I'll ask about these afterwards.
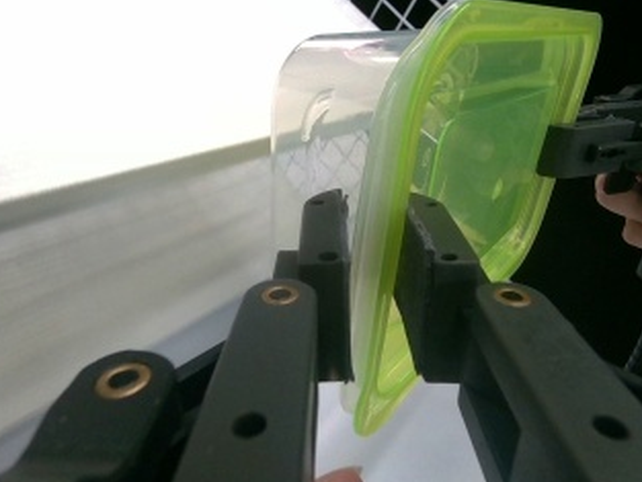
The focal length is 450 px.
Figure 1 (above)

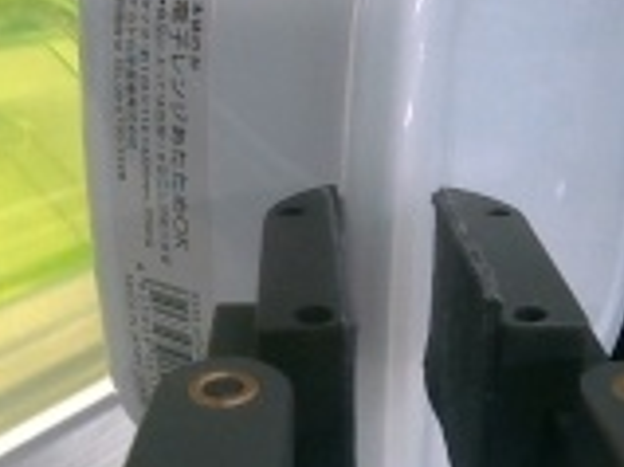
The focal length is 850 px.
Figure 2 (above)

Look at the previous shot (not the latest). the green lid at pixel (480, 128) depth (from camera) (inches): 7.1
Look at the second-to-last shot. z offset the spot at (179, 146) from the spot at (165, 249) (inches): 3.0
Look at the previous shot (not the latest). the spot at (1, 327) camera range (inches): 11.2
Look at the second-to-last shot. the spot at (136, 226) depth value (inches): 14.6
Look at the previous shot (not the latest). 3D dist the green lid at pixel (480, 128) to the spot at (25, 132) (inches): 14.5
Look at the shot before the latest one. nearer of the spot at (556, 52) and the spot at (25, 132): spot at (556, 52)
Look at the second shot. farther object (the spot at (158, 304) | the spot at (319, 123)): spot at (158, 304)
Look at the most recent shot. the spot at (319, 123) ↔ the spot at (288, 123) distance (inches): 0.3
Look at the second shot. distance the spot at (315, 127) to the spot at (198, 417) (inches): 2.8
